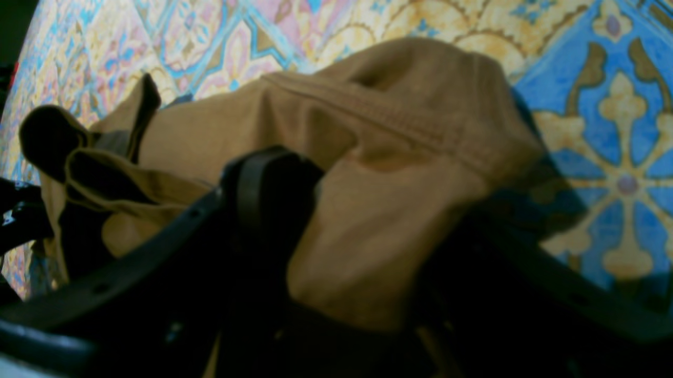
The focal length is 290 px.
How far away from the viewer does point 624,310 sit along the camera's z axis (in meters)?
0.048

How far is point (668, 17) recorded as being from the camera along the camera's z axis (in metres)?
0.082

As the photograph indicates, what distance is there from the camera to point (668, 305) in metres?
0.080

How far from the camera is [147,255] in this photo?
0.203ft
